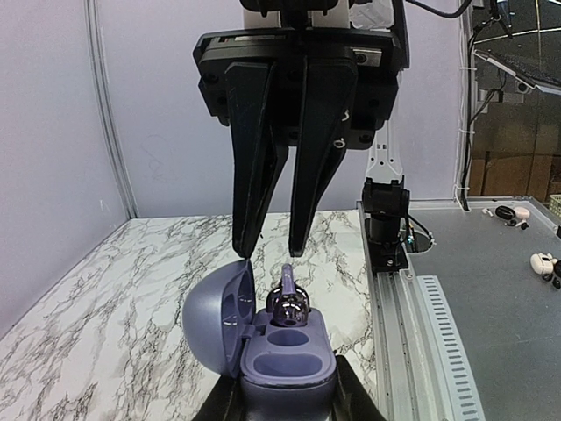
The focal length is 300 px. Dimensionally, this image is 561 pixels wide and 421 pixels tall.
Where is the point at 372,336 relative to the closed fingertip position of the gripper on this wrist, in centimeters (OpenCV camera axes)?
(11.8, 11.3, 28.2)

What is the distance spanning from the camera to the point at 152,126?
791 millimetres

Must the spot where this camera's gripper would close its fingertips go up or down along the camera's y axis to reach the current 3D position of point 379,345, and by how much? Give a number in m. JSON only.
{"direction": "down", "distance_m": 0.120}

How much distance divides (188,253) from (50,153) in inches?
18.28

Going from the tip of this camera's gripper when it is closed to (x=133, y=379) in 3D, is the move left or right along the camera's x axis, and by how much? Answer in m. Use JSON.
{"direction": "left", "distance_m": 0.215}

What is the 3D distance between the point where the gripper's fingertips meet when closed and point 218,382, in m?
0.028

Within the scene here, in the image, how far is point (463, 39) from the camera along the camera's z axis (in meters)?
0.537

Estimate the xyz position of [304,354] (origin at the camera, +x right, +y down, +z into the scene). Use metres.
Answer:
(0.005, 0.039, 0.077)

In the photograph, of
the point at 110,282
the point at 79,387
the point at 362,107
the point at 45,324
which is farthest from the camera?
the point at 110,282

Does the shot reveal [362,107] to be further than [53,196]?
No

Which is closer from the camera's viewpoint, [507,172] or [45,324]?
[45,324]

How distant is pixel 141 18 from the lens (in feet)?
2.129

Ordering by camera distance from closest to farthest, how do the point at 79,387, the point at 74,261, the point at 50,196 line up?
the point at 79,387 < the point at 50,196 < the point at 74,261

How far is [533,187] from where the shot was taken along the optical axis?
2.132m

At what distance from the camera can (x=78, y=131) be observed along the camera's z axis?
26.78 inches

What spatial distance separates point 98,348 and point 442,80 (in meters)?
0.911

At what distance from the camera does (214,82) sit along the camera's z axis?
0.131m

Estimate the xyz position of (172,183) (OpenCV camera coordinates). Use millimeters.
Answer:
(-349, -100, 861)

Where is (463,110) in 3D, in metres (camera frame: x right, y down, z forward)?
(0.442, -0.265, 0.615)

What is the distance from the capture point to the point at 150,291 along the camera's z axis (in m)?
0.522

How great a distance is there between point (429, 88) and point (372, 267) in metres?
0.464

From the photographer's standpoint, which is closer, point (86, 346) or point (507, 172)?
point (86, 346)

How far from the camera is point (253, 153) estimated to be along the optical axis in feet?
0.365

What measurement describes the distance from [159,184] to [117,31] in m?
0.511

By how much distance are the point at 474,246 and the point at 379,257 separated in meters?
0.219

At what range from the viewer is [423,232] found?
0.600 m

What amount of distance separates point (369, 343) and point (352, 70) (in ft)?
1.164
